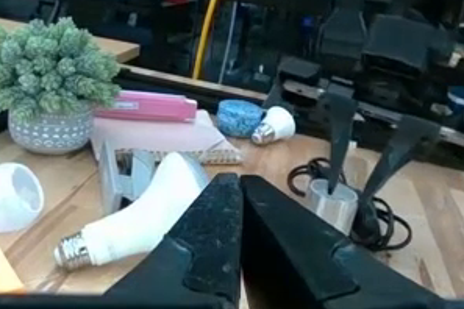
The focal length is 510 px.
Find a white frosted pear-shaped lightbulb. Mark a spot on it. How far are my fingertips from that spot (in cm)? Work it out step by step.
Where the fingertips would meet: at (227, 198), depth ~ 11.0 cm
White frosted pear-shaped lightbulb: at (125, 234), depth ~ 38.2 cm
Forward = object depth - fingertip depth = 38.2 - 11.0 = 27.2 cm
Right of the fingertips ~ -5.2 cm
Down from the fingertips ~ 7.5 cm
Total distance = sqrt(forward**2 + right**2 + down**2) = sqrt(27.2**2 + (-5.2)**2 + 7.5**2) = 28.7 cm
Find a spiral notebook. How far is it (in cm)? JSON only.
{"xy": [192, 138], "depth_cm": 64.2}
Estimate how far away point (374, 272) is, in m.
0.064
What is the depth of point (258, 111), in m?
0.698
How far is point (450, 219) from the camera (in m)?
0.544
